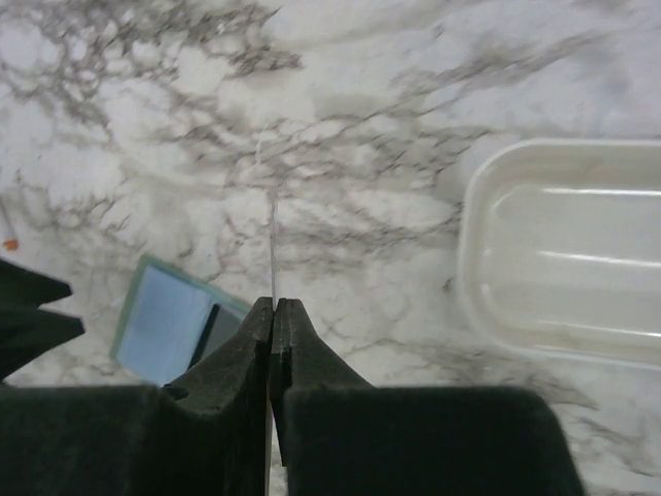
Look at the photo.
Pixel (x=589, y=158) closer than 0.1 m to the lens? Nope
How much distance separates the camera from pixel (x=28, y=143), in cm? Depth: 45.5 cm.
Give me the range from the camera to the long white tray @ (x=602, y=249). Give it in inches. Looks like 11.0 in.
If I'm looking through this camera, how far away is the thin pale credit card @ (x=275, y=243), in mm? It's 352 mm away.
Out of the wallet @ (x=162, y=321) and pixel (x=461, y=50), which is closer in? Pixel (x=461, y=50), it seems.
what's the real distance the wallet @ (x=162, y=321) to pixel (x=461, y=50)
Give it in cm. The distance is about 31.2 cm.
